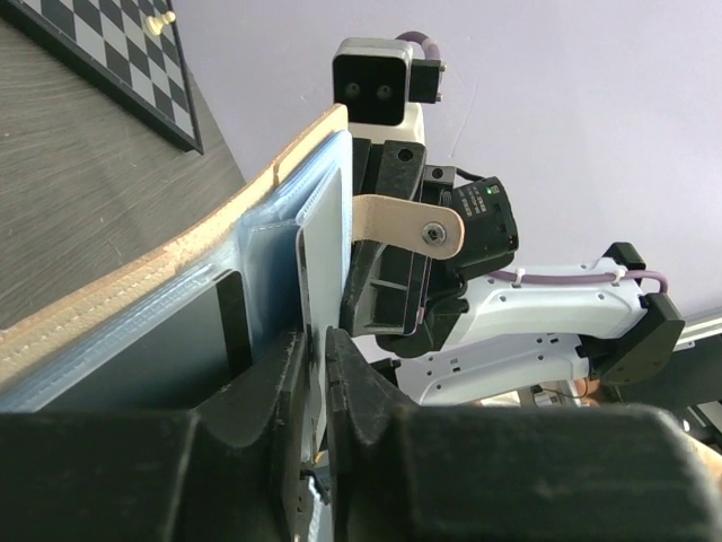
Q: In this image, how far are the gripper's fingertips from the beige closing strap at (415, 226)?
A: 6.8 cm.
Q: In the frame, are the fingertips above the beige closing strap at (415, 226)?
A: No.
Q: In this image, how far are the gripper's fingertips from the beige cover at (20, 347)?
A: 8.8 cm.
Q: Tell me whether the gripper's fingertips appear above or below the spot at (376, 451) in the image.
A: Above.
